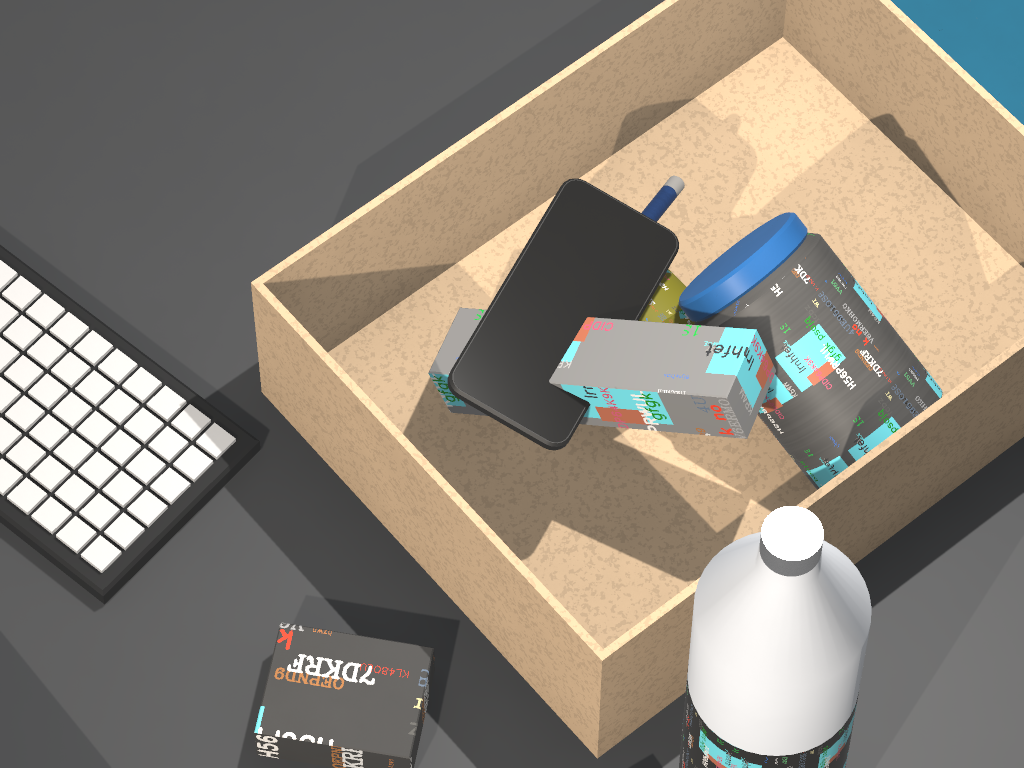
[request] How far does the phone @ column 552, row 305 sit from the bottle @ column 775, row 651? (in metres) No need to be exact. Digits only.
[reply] 0.3
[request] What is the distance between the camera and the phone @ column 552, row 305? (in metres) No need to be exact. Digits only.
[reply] 2.3
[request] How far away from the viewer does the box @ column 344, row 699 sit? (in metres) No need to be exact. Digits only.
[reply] 2.2
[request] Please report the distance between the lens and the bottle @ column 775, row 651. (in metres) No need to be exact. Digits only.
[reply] 2.0
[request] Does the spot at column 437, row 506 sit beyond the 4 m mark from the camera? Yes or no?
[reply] No
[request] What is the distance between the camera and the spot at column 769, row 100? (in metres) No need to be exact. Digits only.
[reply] 2.4
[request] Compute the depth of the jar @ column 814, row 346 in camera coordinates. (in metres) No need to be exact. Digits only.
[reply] 2.2
